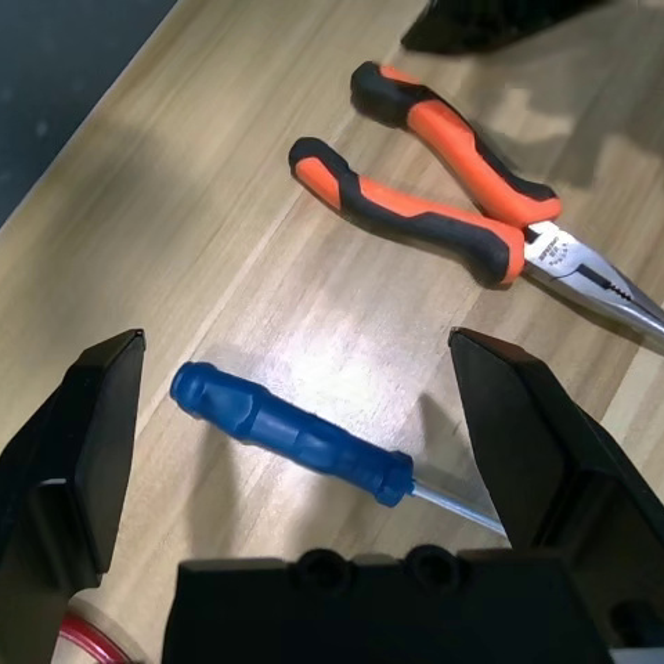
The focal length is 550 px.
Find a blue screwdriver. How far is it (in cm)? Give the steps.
Location: (292, 430)
Opposite edges: (329, 475), (349, 432)
Size in pixels = √((349 − 329)² + (475 − 432)²) = 47 px
True size ≈ 1.6 cm
Distance from the camera = focal length × true size ÷ size in pixels = 550 × 1.6 ÷ 47 = 18.7 cm
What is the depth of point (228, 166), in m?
0.223
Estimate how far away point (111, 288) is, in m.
0.219
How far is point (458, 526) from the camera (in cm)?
18.0
